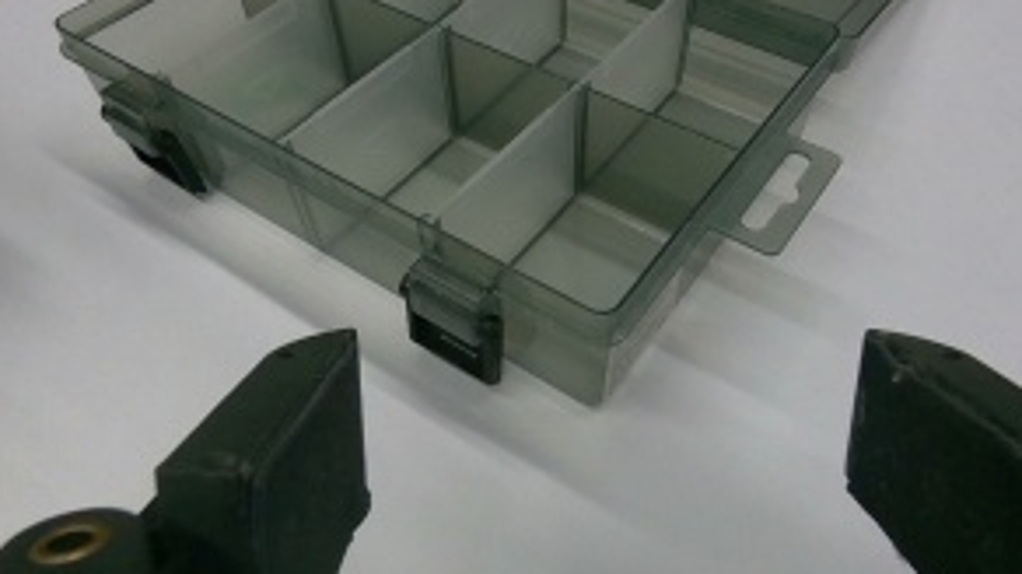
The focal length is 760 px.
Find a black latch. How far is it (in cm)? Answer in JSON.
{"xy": [453, 306], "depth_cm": 17.5}
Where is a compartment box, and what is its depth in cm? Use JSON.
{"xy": [495, 96], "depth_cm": 22.7}
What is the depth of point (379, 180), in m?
0.230
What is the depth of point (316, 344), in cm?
9.3
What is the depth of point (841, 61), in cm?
22.6
